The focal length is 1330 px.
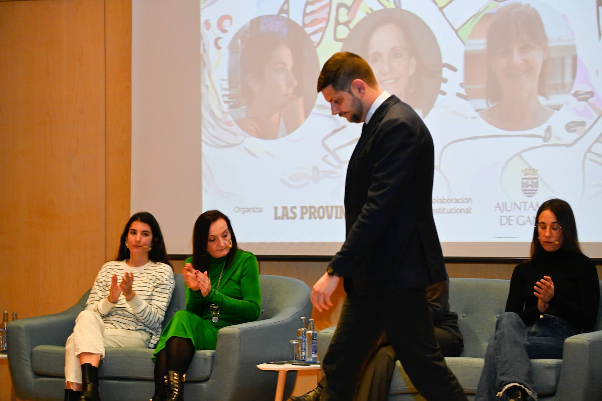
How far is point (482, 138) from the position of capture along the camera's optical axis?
25.1 ft

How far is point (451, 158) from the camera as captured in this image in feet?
25.4

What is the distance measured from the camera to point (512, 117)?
7.53 m

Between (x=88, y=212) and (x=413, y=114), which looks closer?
(x=413, y=114)

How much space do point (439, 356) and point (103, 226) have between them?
523cm

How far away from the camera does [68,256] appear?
9117mm

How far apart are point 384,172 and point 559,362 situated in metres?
1.94

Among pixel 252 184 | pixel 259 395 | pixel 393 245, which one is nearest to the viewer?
pixel 393 245

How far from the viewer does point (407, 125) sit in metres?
4.17

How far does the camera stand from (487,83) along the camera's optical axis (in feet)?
25.0

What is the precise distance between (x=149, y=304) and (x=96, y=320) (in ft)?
1.74

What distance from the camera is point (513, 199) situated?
7.50 meters

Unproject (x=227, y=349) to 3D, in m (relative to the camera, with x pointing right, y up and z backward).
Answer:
(-0.35, -0.71, -6.33)

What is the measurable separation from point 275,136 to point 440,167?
1115 millimetres

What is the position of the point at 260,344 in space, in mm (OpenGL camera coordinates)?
(-203, -714, -6582)

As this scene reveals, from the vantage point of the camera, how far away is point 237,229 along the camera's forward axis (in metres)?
8.34

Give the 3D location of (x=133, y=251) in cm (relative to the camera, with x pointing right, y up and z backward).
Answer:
(-96, -29, -761)

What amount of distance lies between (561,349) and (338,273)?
221 centimetres

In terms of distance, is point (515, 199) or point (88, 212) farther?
point (88, 212)

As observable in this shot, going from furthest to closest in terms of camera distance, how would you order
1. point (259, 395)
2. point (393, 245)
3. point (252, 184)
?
point (252, 184), point (259, 395), point (393, 245)

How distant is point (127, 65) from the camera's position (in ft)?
29.5

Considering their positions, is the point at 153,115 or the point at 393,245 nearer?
the point at 393,245

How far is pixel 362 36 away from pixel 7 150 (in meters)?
2.81
